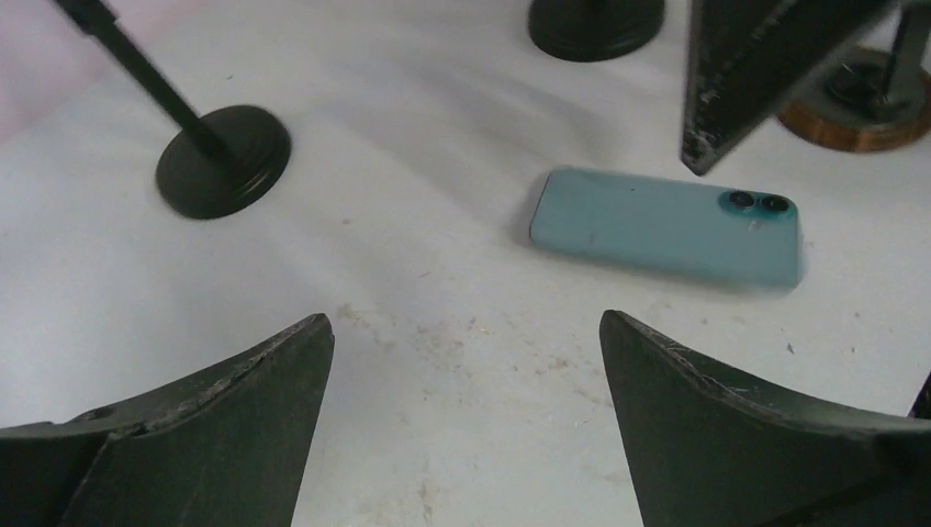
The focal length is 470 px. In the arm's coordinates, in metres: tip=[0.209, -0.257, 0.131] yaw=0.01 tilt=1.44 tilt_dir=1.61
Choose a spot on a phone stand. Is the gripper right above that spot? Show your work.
Phone stand: pixel (864, 110)
Going straight down, the gripper lands at: (506, 414)
Error right in the image ≈ 0.235 m
Error up in the image ≈ 0.171 m
Image right, in the arm's axes = (cos(yaw), sin(yaw)) = (cos(0.01), sin(0.01)) = (1.000, 0.010)
Image up, in the arm's axes = (-sin(yaw), cos(yaw)) = (-0.010, 1.000)
Move = error right * image right + error up * image up = 0.235 * (1.000, 0.010) + 0.171 * (-0.010, 1.000) = (0.233, 0.173) m
Goal = tip + move = (0.209, -0.257) + (0.233, 0.173) = (0.442, -0.084) m
Length of the move = sqrt(0.233^2 + 0.173^2) = 0.290 m
Lined up (within 0.02 m)? 0.290 >= 0.02, so no
